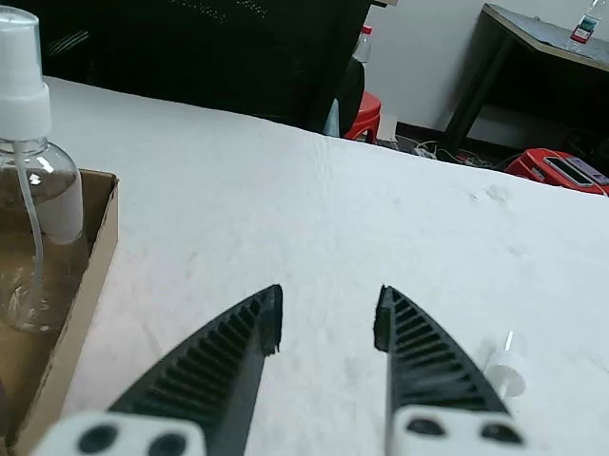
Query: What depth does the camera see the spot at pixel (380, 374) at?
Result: Close to 0.259 metres.
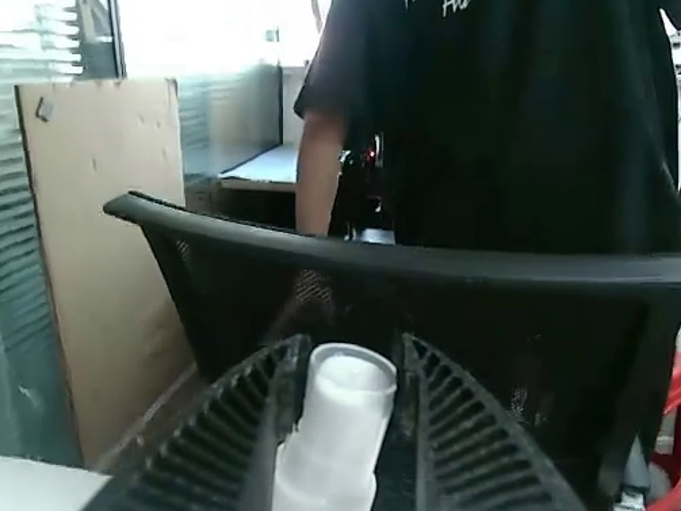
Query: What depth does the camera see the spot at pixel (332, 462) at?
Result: Close to 0.133 metres.
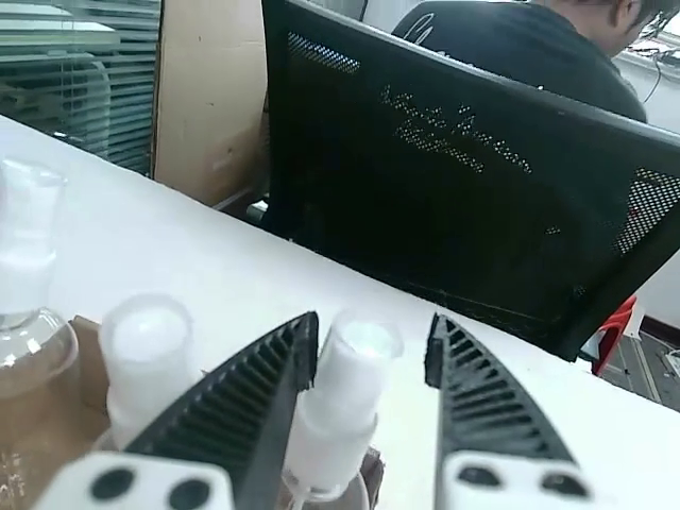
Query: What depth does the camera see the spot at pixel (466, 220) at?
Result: Close to 0.541 metres.
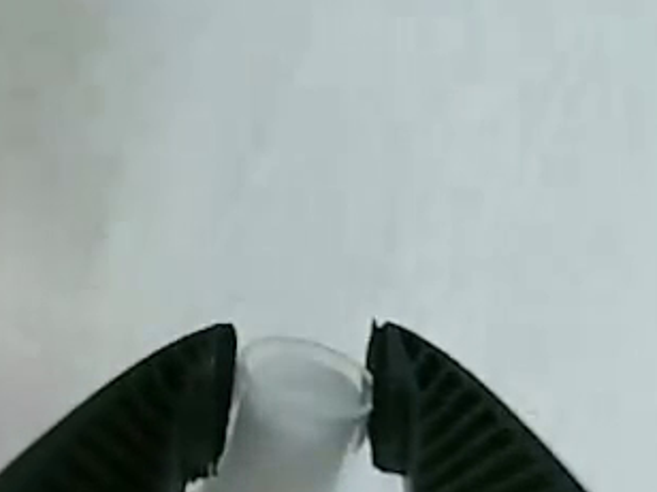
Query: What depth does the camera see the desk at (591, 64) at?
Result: Close to 0.241 metres.
